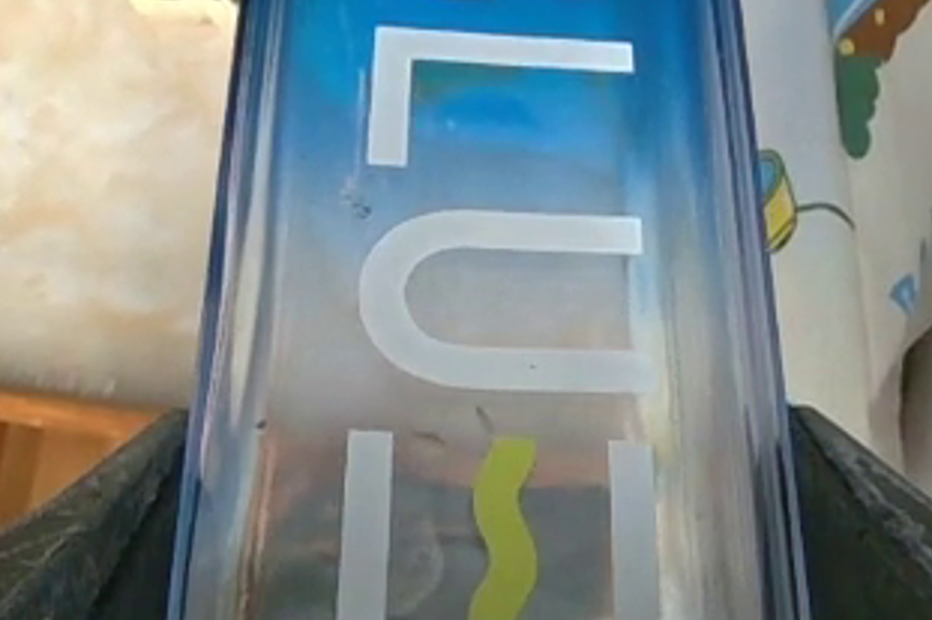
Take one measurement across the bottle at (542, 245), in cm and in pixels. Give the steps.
Real size: about 5.6 cm
Opposite edges: (214, 245), (762, 245)
Apparent size = 762 - 214 = 548 px
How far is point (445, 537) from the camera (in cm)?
11.7
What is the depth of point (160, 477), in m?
0.118
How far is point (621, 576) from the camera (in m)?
0.117
